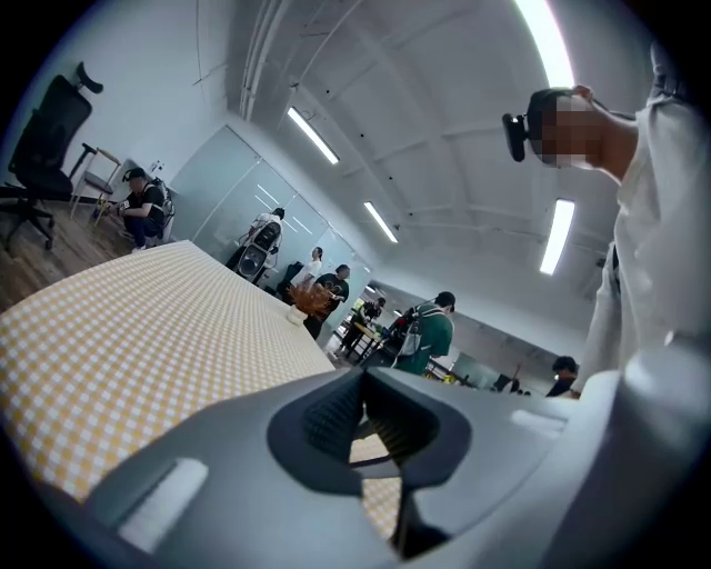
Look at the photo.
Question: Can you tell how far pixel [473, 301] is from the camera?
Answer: approximately 10.5 ft

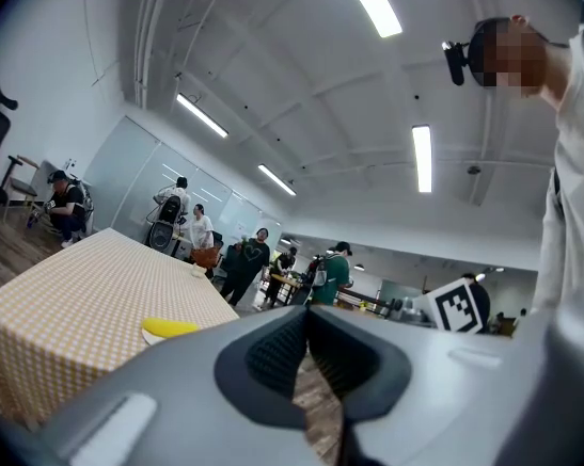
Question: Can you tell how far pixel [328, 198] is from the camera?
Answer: approximately 15.9 ft

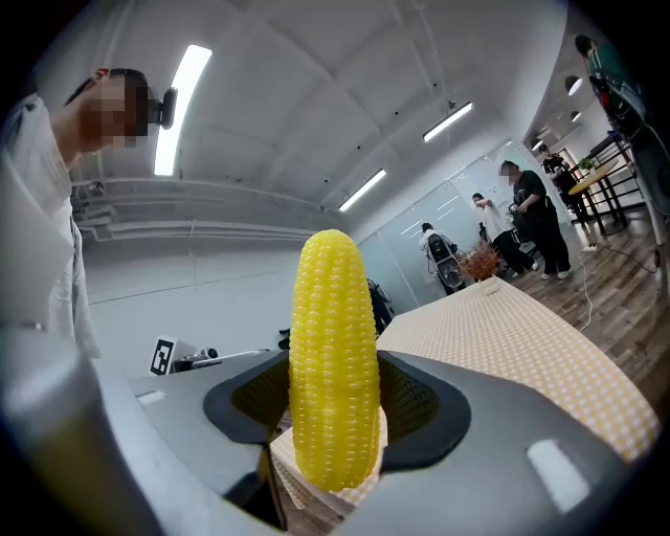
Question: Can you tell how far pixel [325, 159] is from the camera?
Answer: approximately 9.5 ft

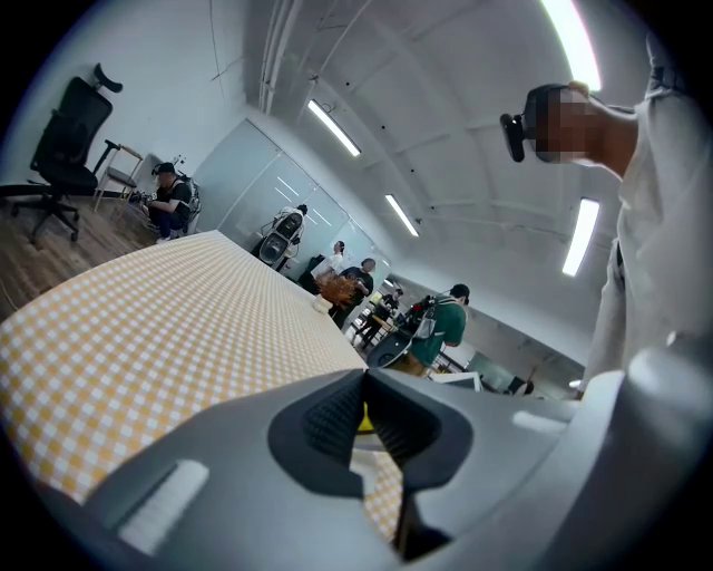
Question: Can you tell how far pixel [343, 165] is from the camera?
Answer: approximately 11.5 ft

